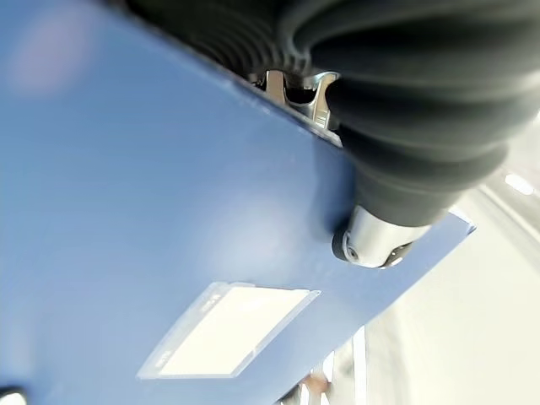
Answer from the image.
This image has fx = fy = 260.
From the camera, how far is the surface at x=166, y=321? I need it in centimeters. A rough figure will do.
12 centimeters, roughly.
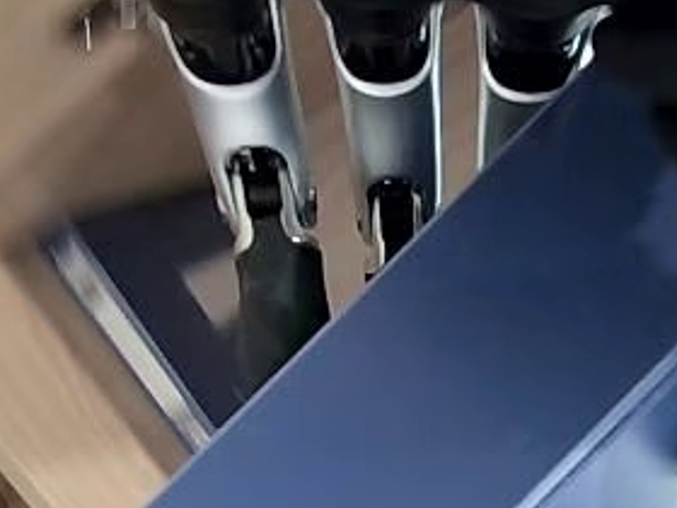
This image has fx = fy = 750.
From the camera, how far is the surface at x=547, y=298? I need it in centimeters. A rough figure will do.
9 centimeters, roughly.
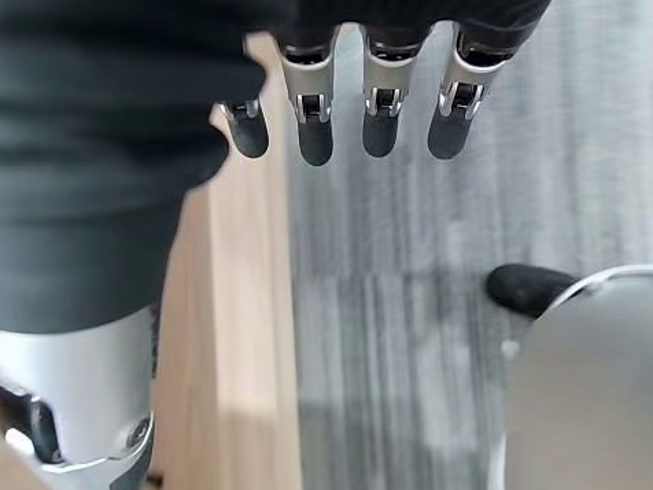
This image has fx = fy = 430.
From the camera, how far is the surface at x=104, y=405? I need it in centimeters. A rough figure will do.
9 centimeters, roughly.
